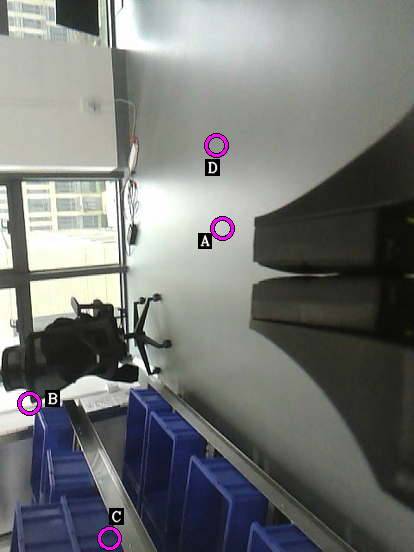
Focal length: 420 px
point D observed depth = 2.1 meters
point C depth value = 1.4 meters
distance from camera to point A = 2.1 meters
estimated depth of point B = 3.0 meters
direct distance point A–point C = 1.4 meters
